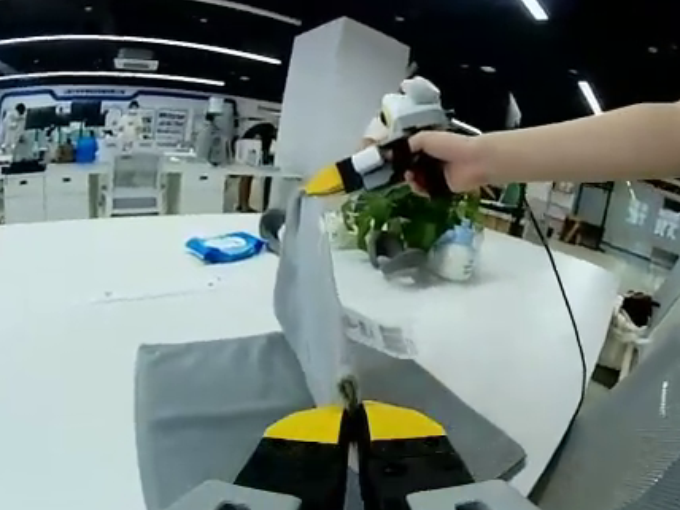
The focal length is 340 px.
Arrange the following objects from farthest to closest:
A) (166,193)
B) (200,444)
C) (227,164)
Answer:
(227,164)
(166,193)
(200,444)

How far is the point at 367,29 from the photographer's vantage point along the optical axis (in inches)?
127.52

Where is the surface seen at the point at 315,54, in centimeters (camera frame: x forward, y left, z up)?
(347.6, 33.2, 236.0)

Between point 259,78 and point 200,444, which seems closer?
point 200,444

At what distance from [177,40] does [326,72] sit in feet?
8.820

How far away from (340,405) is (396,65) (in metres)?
4.263

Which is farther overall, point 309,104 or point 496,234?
point 309,104

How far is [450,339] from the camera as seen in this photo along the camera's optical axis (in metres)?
0.535

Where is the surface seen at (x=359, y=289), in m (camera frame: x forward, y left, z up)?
(0.694, -0.040, -0.072)

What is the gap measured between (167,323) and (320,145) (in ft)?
10.590

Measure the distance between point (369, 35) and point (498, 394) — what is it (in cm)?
396.1

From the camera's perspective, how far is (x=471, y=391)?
397 millimetres

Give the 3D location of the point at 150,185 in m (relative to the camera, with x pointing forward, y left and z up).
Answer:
(2.384, 1.553, 0.556)

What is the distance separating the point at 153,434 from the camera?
0.250 metres

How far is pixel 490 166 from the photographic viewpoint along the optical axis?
0.308 metres

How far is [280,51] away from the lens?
4.617 meters

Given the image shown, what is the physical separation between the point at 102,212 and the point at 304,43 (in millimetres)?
3103

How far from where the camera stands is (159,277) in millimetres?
588

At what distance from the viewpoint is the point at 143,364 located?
1.126ft

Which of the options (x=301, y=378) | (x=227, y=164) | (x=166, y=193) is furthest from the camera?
(x=227, y=164)

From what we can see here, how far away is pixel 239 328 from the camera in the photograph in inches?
18.78

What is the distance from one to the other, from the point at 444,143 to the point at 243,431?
14.06 inches

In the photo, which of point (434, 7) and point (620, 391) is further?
point (434, 7)
